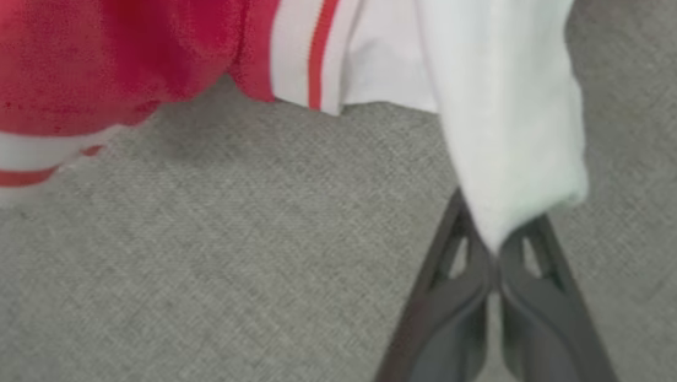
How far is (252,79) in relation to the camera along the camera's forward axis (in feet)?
0.526

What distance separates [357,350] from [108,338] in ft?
0.242

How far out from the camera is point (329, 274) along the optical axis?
0.170 m

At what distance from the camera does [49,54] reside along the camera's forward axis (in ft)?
0.392

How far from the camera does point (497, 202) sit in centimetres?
8.6

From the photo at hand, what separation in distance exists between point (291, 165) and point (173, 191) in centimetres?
3.5

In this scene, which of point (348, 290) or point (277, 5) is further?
point (348, 290)

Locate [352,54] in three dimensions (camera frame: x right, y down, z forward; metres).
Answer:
(0.004, -0.034, 0.152)

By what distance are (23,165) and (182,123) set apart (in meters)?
0.053

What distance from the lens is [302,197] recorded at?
6.70 inches

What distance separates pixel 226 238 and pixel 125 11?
0.230 feet

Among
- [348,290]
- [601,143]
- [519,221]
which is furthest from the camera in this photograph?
[348,290]

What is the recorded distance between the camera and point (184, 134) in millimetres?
178

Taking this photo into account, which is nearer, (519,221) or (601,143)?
(519,221)

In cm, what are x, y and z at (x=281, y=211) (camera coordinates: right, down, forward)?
(-1.5, 0.6, 17.2)

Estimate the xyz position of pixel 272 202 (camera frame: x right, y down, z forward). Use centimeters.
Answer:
(-1.7, 0.3, 17.3)

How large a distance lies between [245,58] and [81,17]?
4.3 cm

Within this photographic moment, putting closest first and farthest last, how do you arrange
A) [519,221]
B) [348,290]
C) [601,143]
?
[519,221] → [601,143] → [348,290]

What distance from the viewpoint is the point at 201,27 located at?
0.463 ft

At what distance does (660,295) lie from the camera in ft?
0.477

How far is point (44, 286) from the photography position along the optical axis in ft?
0.650

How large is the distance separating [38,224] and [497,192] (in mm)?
153
